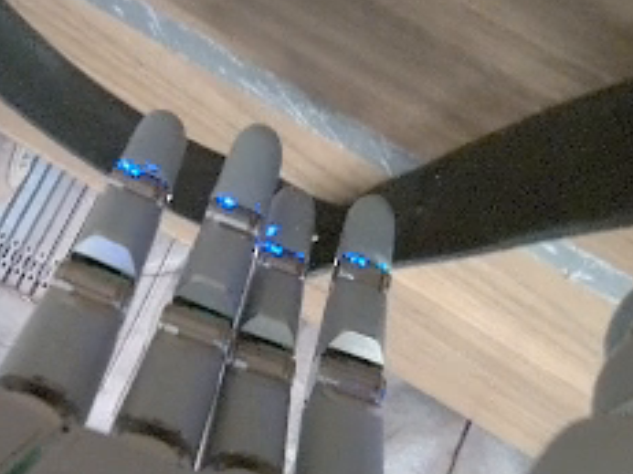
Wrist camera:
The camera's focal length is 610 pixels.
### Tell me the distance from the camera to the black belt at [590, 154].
14.3 cm.

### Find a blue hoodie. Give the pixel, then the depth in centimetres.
Not in view.

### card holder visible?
No.

